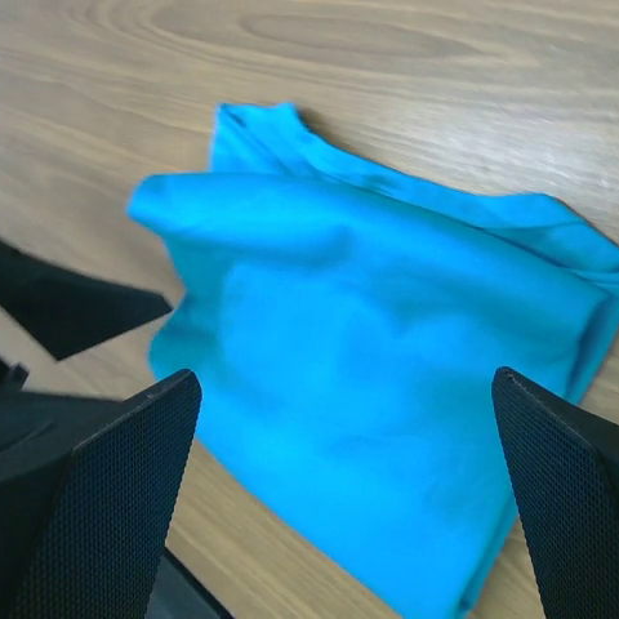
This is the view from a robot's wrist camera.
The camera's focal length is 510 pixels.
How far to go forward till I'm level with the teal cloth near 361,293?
82 mm

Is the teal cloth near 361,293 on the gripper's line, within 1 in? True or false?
False

